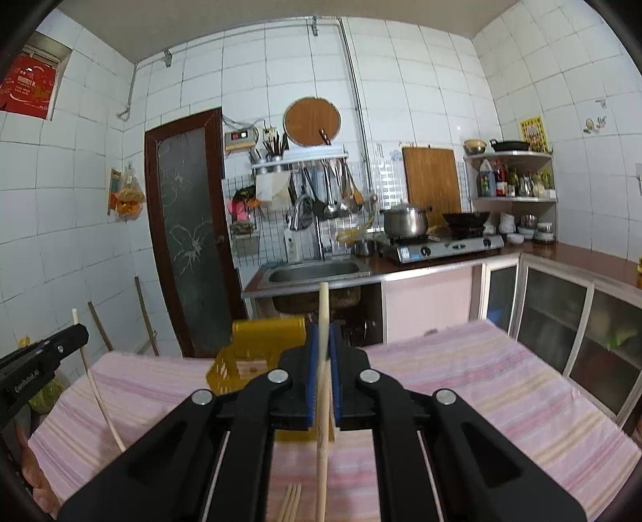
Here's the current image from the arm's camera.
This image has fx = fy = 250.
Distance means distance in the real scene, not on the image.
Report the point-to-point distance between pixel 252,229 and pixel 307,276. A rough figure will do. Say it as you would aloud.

Forty-nine centimetres.

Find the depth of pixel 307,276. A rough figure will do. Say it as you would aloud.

One hundred eighteen centimetres.

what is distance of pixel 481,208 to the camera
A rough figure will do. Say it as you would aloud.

One hundred fifty-seven centimetres.

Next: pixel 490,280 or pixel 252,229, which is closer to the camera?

Pixel 490,280.

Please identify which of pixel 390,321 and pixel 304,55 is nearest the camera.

Pixel 390,321.

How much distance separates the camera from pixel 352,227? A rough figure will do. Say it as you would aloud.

One hundred fifty-three centimetres.

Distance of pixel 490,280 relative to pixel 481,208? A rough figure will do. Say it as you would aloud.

Seventy-five centimetres.

